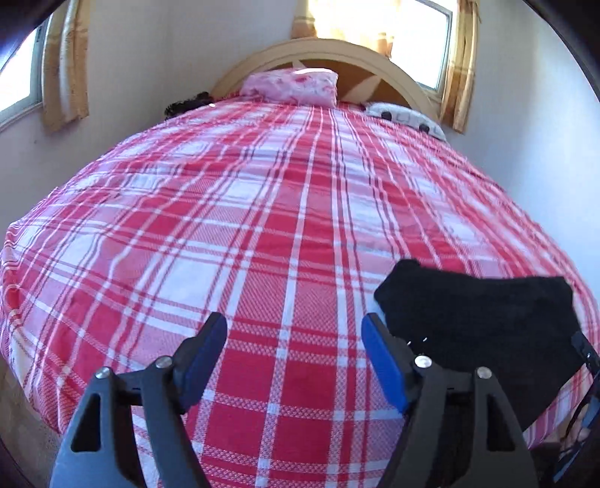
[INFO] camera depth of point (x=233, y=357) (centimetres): 13.8
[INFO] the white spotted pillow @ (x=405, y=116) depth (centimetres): 113.5
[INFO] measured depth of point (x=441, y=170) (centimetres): 54.8
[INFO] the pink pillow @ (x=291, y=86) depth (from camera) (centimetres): 99.7
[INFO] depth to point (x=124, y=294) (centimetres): 15.4
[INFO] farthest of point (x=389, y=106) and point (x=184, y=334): point (x=389, y=106)
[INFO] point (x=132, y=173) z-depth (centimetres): 30.7
